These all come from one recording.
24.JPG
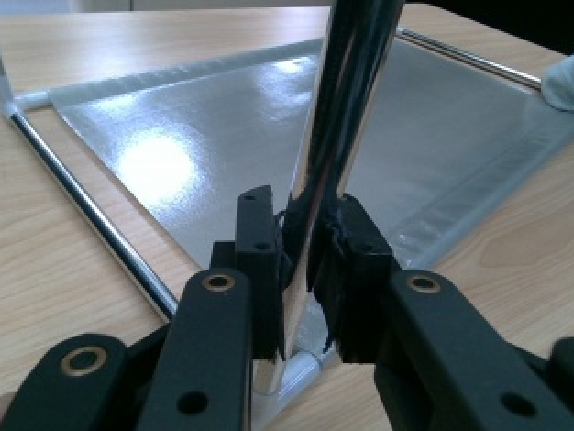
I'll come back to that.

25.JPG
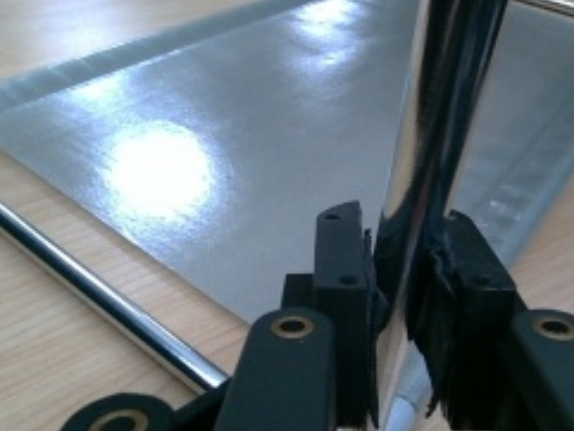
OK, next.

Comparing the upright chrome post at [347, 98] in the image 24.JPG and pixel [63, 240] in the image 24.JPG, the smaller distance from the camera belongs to the upright chrome post at [347, 98] in the image 24.JPG.
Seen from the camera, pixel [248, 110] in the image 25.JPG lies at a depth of 11.7 inches.
